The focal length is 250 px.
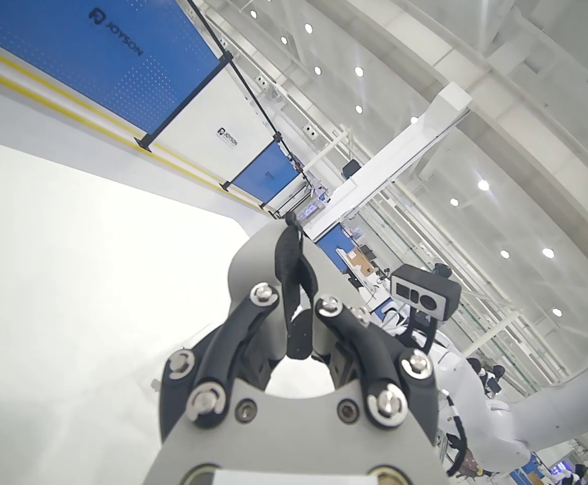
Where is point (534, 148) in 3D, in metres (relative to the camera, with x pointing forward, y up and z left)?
(2.891, 1.218, -3.127)

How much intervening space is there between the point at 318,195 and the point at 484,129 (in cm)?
311.2

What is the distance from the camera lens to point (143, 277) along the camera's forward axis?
1.111 feet

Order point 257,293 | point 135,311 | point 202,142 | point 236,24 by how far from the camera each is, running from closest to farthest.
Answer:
point 257,293, point 135,311, point 202,142, point 236,24

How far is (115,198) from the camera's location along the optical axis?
0.39m

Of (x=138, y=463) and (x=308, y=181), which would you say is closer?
(x=138, y=463)

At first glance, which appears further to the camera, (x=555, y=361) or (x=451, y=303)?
(x=555, y=361)

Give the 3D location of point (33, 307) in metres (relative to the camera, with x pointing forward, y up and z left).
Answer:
(0.201, -0.056, 0.225)

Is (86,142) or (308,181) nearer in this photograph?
(86,142)

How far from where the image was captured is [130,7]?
131.4cm

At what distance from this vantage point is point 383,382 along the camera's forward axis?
64mm

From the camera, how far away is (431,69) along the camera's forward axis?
10.762 ft

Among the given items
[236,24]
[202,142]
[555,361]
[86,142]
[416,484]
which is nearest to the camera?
[416,484]

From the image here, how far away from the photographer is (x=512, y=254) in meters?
4.48

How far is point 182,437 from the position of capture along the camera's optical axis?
0.06 metres

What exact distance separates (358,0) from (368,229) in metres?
4.41

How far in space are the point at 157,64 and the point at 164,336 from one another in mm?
2171

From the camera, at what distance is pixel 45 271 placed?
229 mm

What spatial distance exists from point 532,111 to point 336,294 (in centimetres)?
451.5

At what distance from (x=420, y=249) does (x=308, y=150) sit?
3491 mm

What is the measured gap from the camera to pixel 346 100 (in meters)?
5.31

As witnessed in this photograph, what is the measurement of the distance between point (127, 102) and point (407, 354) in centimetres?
243.6

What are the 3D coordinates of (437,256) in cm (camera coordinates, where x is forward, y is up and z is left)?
(552.9, -31.5, -331.6)
